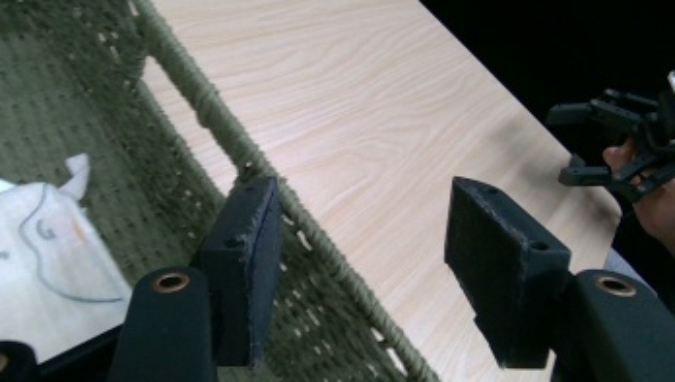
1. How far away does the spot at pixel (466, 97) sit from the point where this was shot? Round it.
53 centimeters
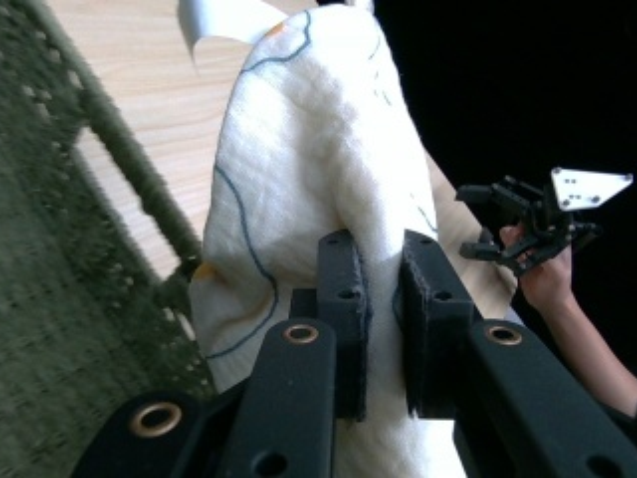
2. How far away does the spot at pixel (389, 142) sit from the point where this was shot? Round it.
10 centimeters
